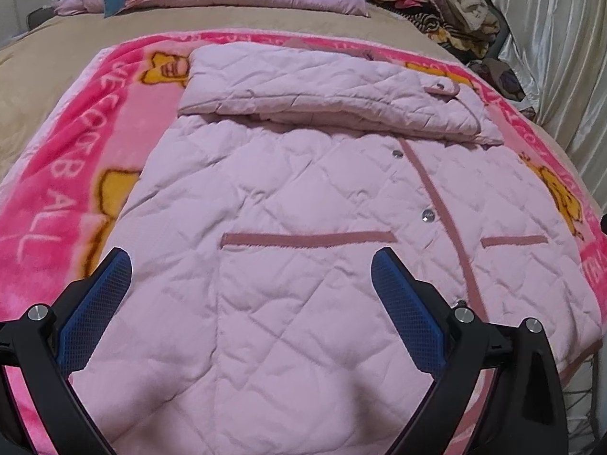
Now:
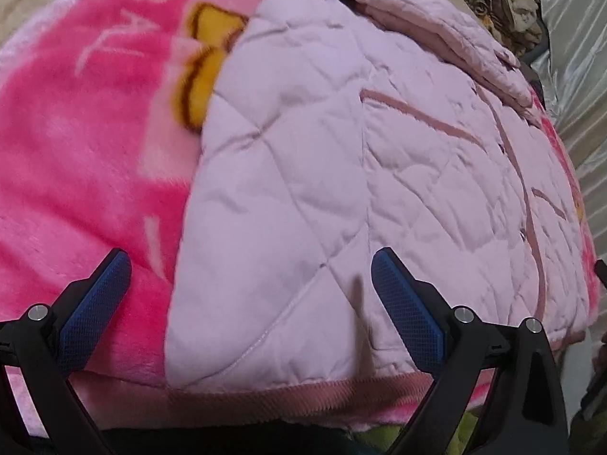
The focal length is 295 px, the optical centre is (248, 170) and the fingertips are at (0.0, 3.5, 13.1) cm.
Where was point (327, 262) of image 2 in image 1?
[171, 398]
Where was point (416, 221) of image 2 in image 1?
[266, 358]
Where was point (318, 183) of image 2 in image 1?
[158, 342]
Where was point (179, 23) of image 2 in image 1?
[88, 196]
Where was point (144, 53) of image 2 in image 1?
[60, 237]
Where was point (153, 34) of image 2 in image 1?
[67, 214]
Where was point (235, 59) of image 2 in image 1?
[109, 242]
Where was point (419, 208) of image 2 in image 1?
[270, 345]
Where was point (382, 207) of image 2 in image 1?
[228, 350]
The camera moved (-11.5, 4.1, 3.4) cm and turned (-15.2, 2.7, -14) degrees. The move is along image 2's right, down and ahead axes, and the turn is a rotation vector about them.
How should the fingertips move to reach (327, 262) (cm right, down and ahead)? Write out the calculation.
In image 1: (171, 398)
Lens distortion: too large to triangulate
Estimated depth ~ 12.2 cm
Right of the camera ~ 3.5 cm
Down from the camera ~ 4.0 cm
From the fingertips = (right, down, depth) - fingertips = (3.5, 4.0, 12.2) - (0.0, 3.5, 13.1) = (3.5, 0.5, -0.9) cm
Is that point where the fingertips would close? maybe
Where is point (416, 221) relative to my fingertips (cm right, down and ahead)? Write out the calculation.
In image 1: (266, 358)
Lens distortion: too large to triangulate
Estimated depth ~ 14.4 cm
Right of the camera ~ 9.4 cm
Down from the camera ~ 2.9 cm
From the fingertips = (right, down, depth) - fingertips = (9.4, 2.9, 14.4) - (0.0, 3.5, 13.1) = (9.4, -0.6, 1.3) cm
Is that point where the fingertips would close? no
